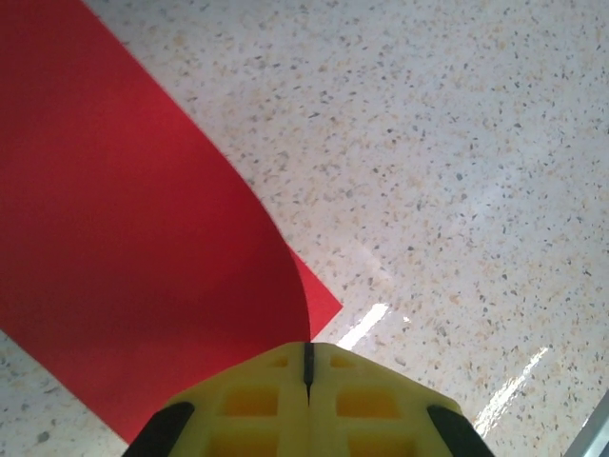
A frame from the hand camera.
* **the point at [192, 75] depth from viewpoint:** 15.0 centimetres
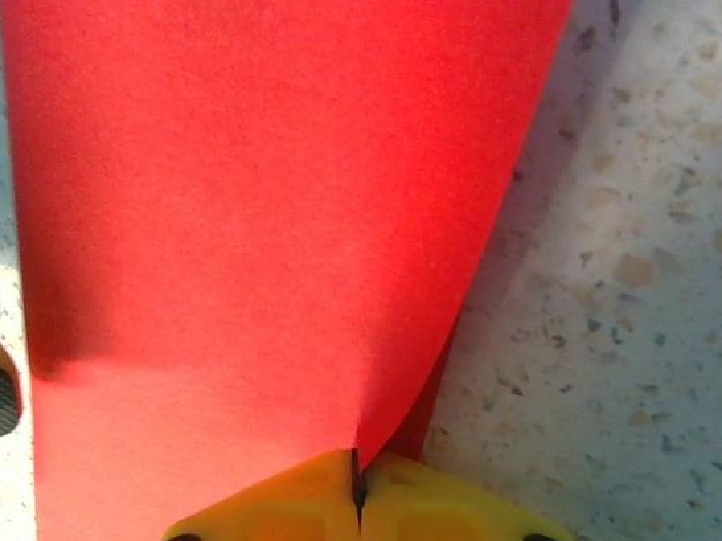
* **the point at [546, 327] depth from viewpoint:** 7.4 centimetres
